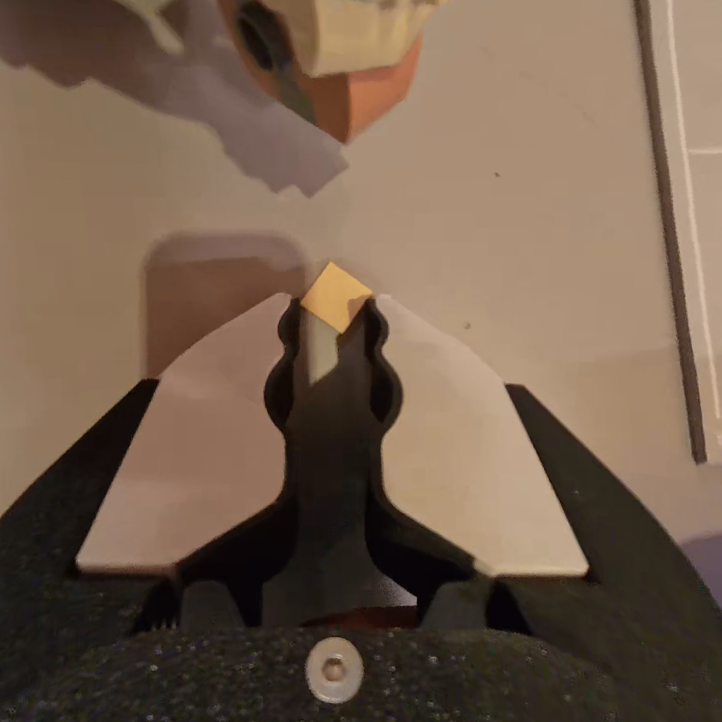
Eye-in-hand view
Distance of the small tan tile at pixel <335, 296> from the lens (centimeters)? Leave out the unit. 14.8
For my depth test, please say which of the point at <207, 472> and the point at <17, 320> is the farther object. point at <17, 320>
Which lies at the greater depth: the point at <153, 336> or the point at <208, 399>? point at <153, 336>
